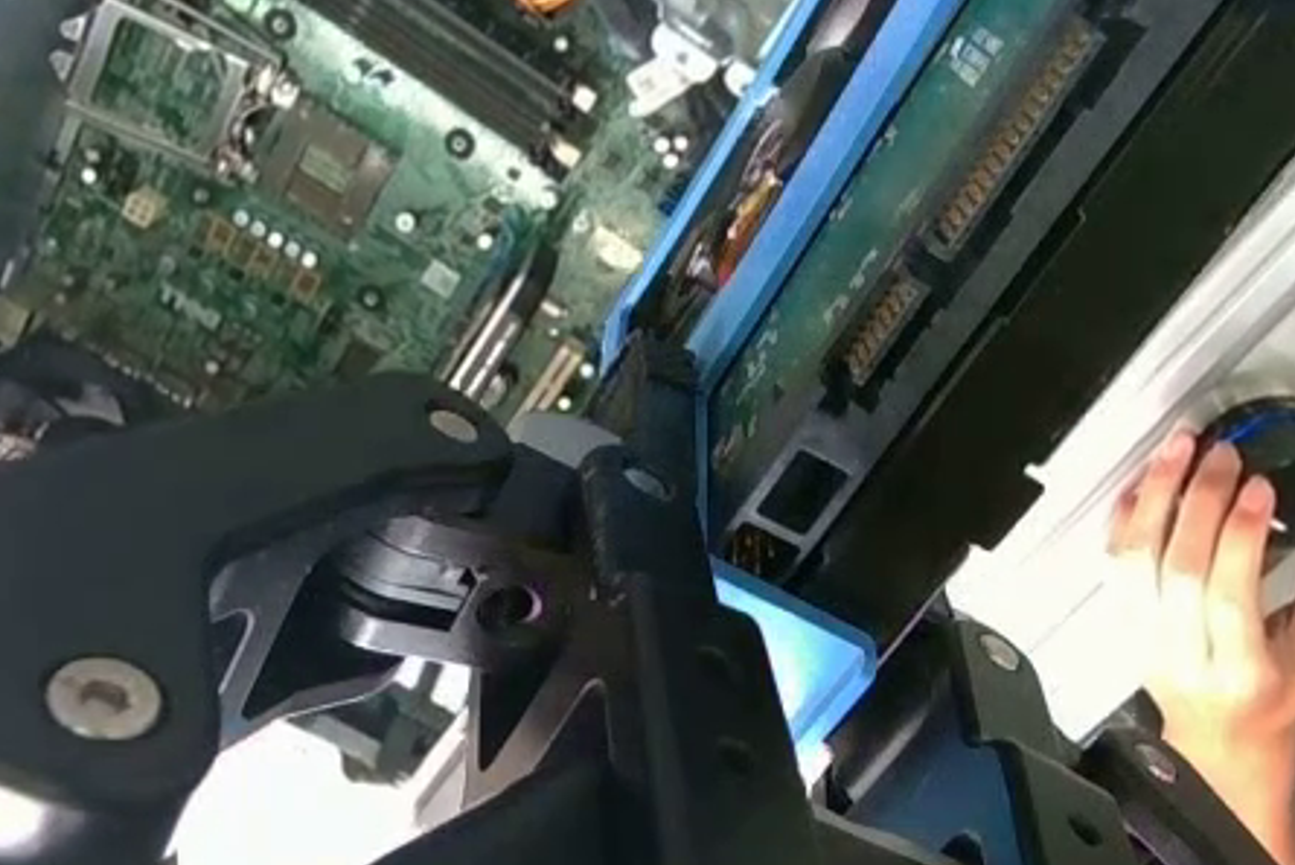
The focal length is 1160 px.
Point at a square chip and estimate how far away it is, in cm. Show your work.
Location: (324, 167)
Opposite edges: (273, 138), (377, 196)
Span in the image = √((377 − 273)² + (196 − 138)²) = 119 px
True span ≈ 4.4 cm
Depth = focal length × true span / span in the image = 1160 × 4.4 / 119 = 42.9 cm
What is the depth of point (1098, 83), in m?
0.105
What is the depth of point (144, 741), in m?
0.066
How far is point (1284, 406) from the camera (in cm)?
47.3
